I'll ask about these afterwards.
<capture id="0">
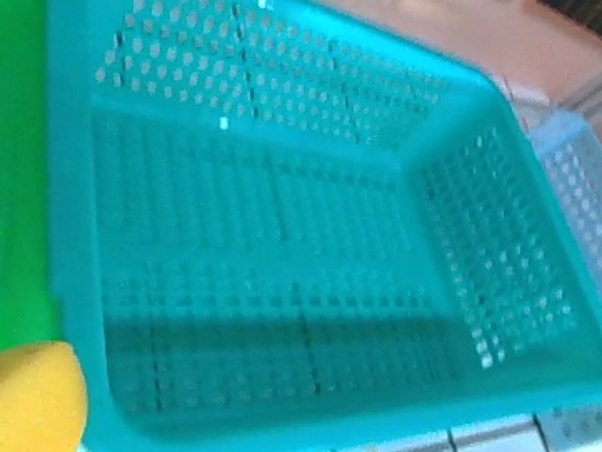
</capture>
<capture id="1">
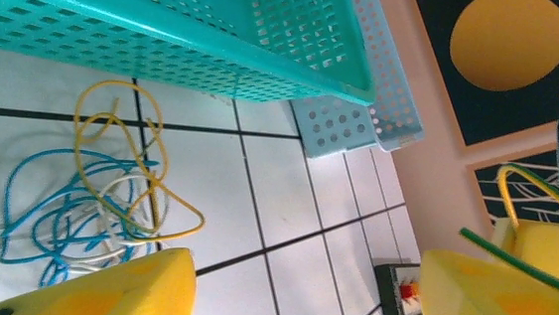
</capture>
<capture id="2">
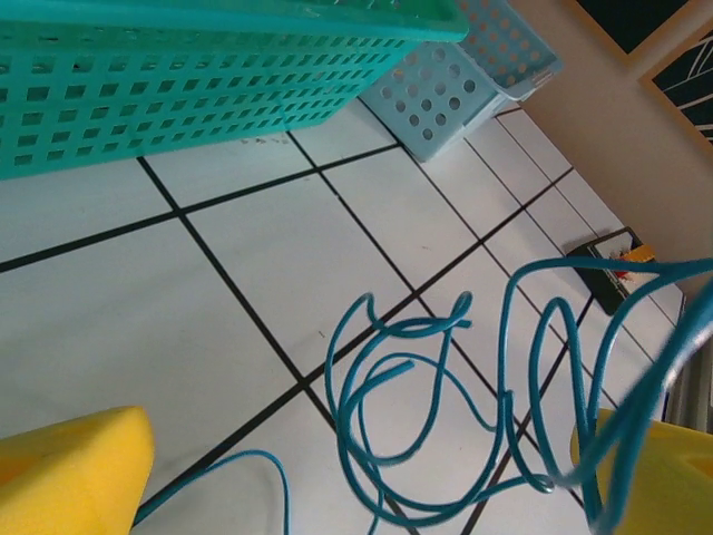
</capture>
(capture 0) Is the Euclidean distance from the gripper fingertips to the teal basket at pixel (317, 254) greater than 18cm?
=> Yes
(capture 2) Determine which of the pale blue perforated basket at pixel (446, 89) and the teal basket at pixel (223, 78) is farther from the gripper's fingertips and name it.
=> pale blue perforated basket
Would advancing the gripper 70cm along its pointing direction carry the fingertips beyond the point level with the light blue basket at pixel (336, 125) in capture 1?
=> Yes
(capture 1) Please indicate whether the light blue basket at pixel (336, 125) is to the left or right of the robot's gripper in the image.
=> right
